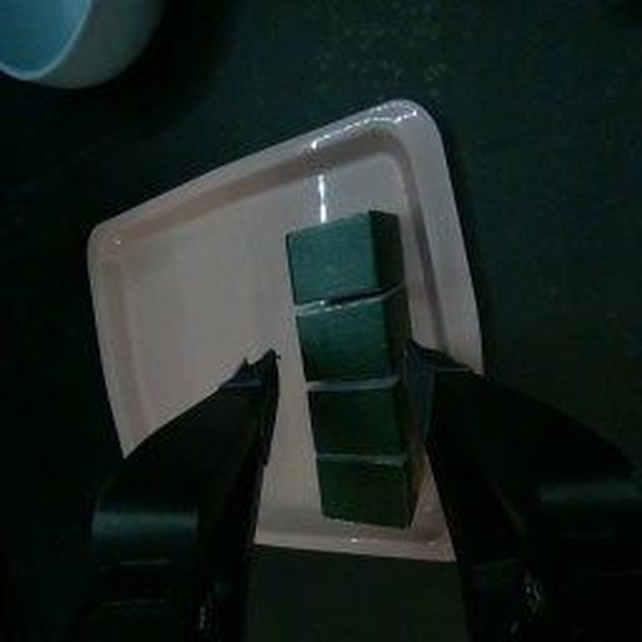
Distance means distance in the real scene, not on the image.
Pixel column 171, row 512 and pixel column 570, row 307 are 0.149 m apart.
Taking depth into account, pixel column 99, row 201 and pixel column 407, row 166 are 0.216 m apart.
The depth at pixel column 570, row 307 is 0.150 m.
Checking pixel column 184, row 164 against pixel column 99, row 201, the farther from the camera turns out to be pixel column 99, row 201.
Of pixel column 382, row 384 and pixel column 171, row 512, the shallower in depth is pixel column 171, row 512.
